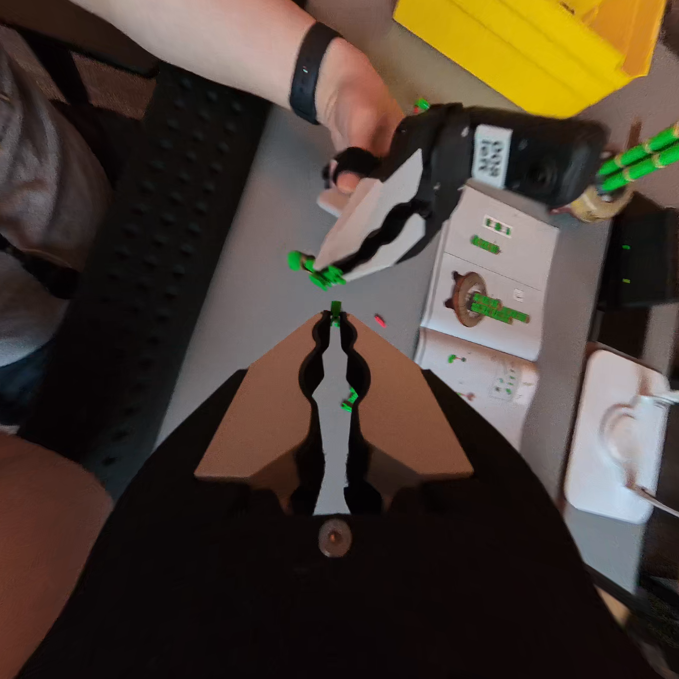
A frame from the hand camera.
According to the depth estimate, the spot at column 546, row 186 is 18.3 centimeters from the camera.
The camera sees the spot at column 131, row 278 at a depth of 25.2 centimeters.
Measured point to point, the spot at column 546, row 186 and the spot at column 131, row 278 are 32.9 centimeters apart.
